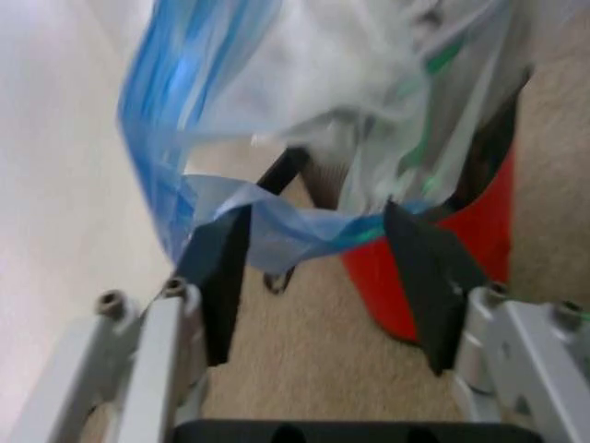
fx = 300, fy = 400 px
Operator: Is the point at column 504, row 133 at a shallower depth than the point at column 33, row 226? True or false?
Robot: True
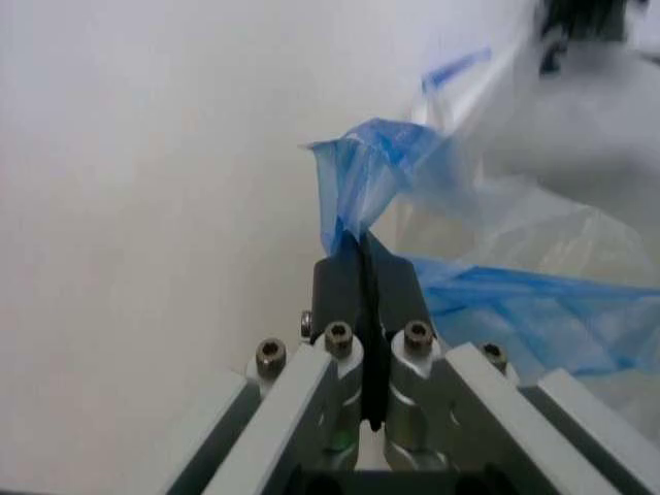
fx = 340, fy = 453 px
Operator: Is the point at column 129, row 299 at a shallower depth than the point at column 406, row 22? True or false?
Robot: False
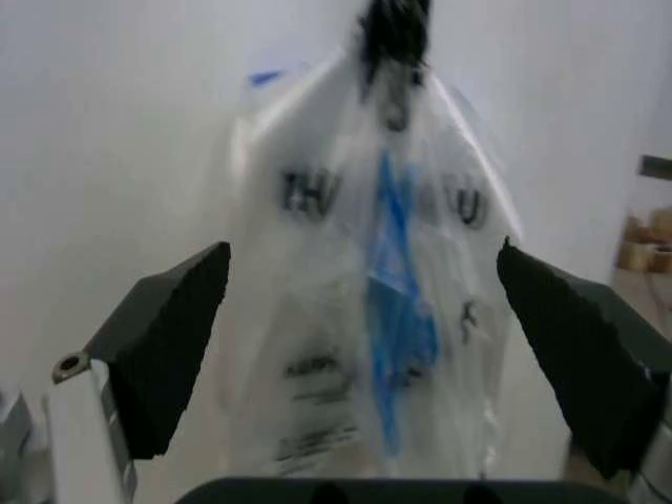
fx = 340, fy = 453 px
Operator: Is the point at column 252, row 247 at a shallower depth than the point at column 445, row 135? True or false?
Robot: True
